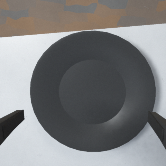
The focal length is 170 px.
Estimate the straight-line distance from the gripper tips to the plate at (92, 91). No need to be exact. 0.09 m.
